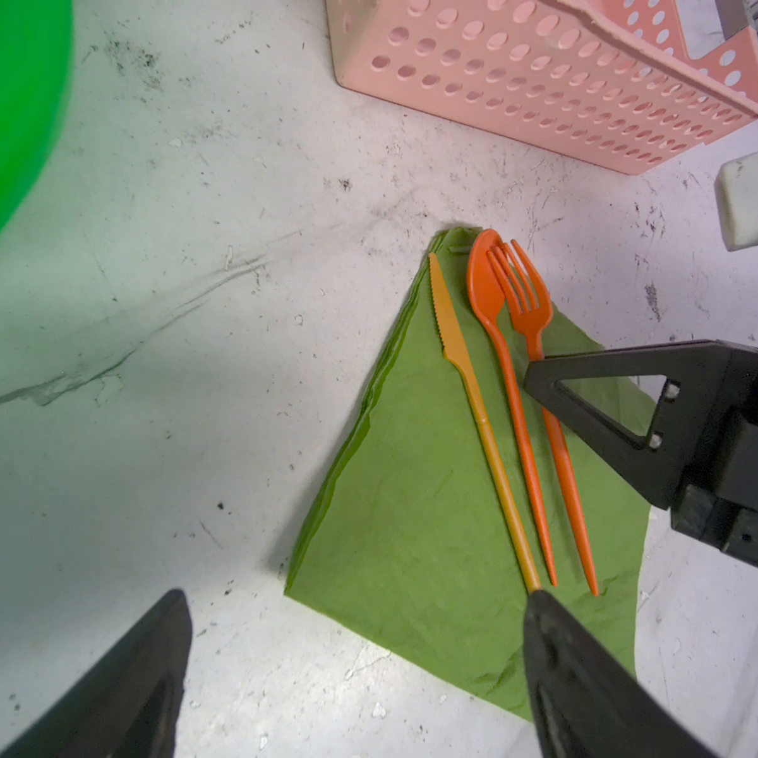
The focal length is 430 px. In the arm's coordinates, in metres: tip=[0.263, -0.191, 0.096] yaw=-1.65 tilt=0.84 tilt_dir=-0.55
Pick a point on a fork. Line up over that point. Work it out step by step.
Fork: at (530, 306)
Spot straight below the gripper: (261, 569)
Error right in the picture ≈ 0.131 m
Error up in the picture ≈ 0.116 m
Picture right, in the arm's axes = (cos(yaw), sin(yaw)) = (cos(-1.65), sin(-1.65)) = (-0.079, -0.997)
Picture up, in the arm's axes = (-sin(yaw), cos(yaw)) = (0.997, -0.079)
Move = error right · picture right + error up · picture up = 0.131 · (-0.079, -0.997) + 0.116 · (0.997, -0.079) = (0.105, -0.140) m
New position = tip + move = (0.263, -0.191) + (0.105, -0.140) = (0.368, -0.331) m
Distance to move = √(0.105² + (-0.140)²) = 0.175 m
Lined up before the move (within 0.02 m)? 0.175 ≥ 0.02, so no
